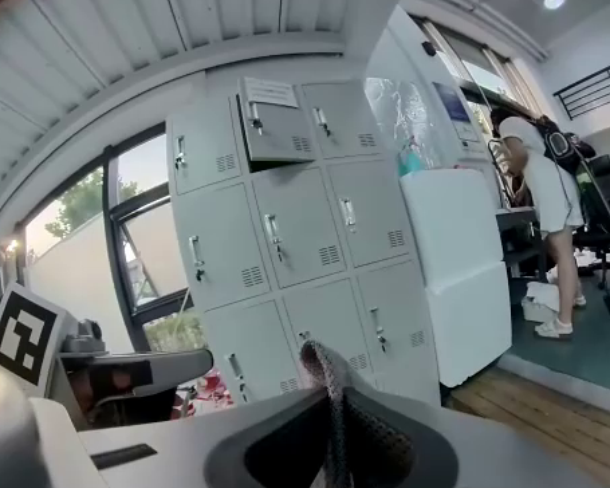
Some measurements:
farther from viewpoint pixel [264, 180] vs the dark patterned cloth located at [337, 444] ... pixel [264, 180]
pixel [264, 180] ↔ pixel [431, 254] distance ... 727 mm
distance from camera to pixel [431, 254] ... 741 mm
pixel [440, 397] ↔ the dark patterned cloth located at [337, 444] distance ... 1095 mm
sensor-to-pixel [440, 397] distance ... 673 mm
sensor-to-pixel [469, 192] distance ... 804 mm
